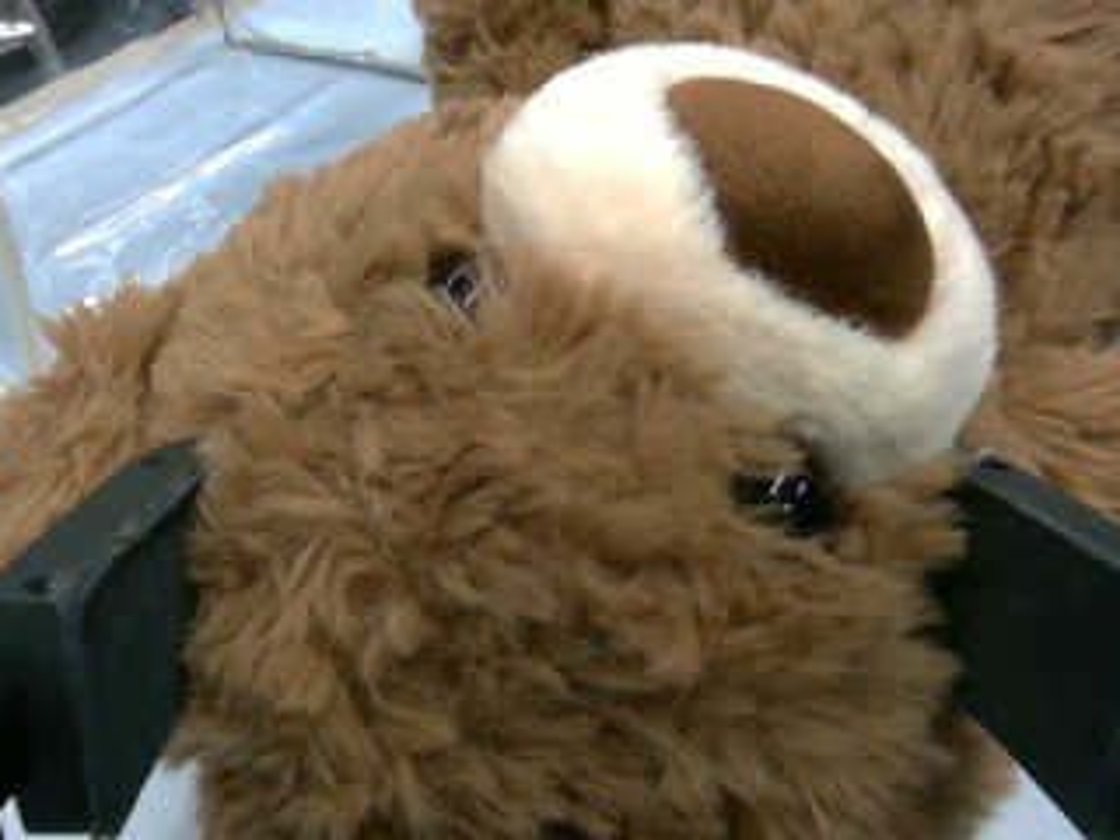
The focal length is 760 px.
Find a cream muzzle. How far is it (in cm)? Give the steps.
Location: (743, 246)
Edge pixels: (545, 87), (984, 380)
Apparent span = √((984 - 545)² + (380 - 87)²) = 528 px
Actual span ≈ 5.6 cm
Depth = focal length × actual span / apparent span = 760 × 5.6 / 528 = 8.1 cm
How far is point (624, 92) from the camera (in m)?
0.081
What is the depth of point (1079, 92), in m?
0.139
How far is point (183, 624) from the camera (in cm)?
7.6
